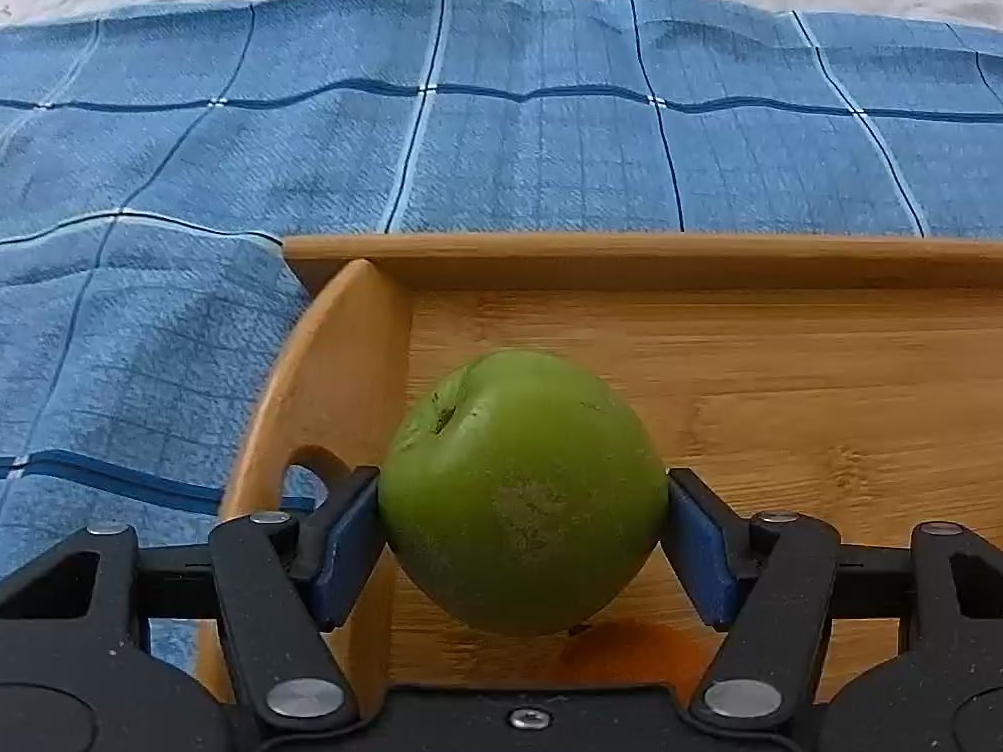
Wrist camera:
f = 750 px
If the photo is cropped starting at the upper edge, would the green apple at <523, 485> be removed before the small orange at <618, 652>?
yes
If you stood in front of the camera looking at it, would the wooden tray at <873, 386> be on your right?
no
